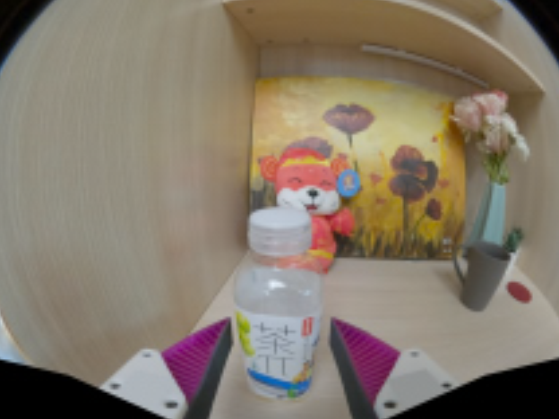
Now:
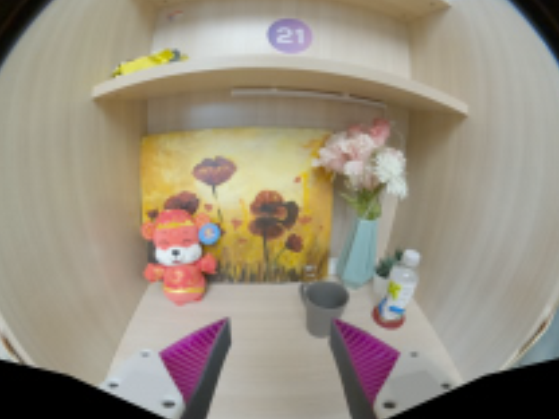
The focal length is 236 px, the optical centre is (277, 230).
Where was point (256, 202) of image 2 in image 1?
[396, 157]
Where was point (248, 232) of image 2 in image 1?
[388, 190]
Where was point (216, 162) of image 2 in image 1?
[351, 109]
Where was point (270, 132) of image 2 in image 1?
[403, 89]
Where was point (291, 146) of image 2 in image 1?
[424, 105]
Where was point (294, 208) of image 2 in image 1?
[433, 168]
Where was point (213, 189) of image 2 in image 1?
[349, 137]
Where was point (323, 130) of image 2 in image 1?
[447, 96]
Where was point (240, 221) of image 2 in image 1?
[379, 177]
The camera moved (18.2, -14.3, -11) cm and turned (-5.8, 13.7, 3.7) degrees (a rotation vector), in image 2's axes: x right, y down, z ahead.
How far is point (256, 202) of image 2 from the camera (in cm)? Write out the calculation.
In image 1: (396, 157)
Lens distortion: too large to triangulate
Depth ≈ 56.8 cm
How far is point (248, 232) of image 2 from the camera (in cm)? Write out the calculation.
In image 1: (388, 190)
Lens distortion: too large to triangulate
Depth ≈ 58.3 cm
